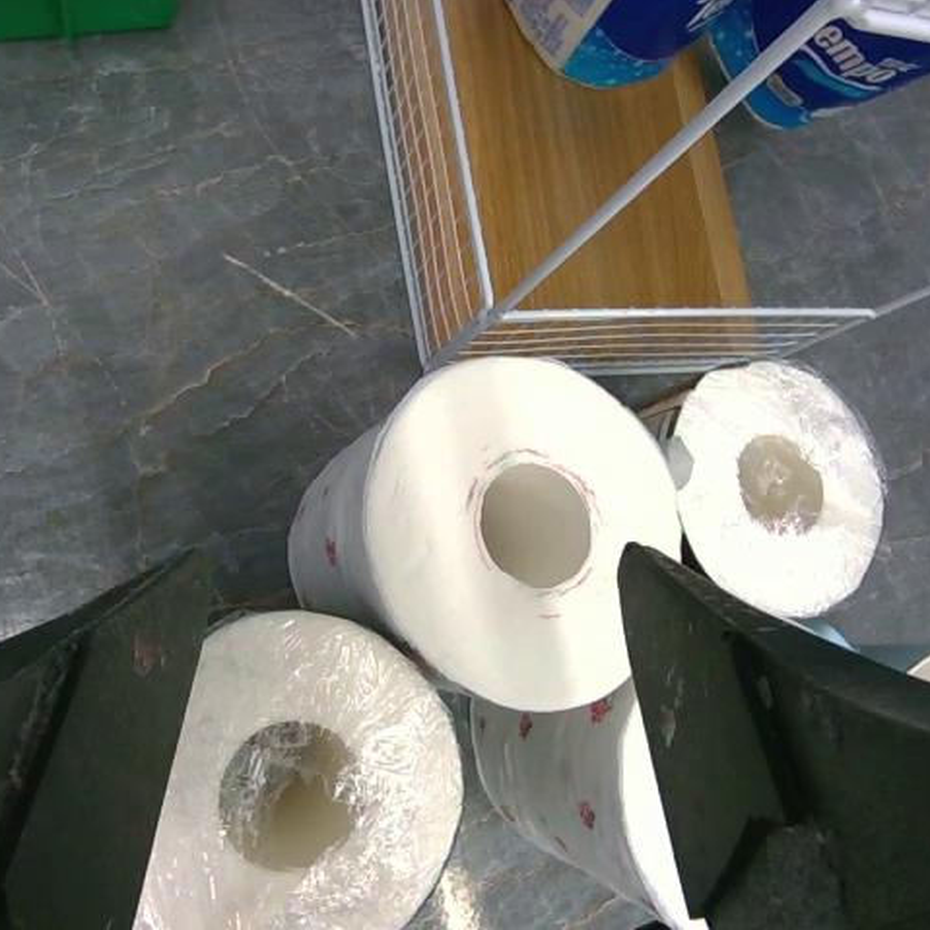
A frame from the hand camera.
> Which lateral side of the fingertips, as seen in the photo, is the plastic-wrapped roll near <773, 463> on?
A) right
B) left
A) right
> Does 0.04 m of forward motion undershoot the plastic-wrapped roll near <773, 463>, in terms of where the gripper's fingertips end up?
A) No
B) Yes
B) Yes
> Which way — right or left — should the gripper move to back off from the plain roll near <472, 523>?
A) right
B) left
B) left
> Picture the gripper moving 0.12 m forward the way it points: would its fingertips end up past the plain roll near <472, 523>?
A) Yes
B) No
A) Yes
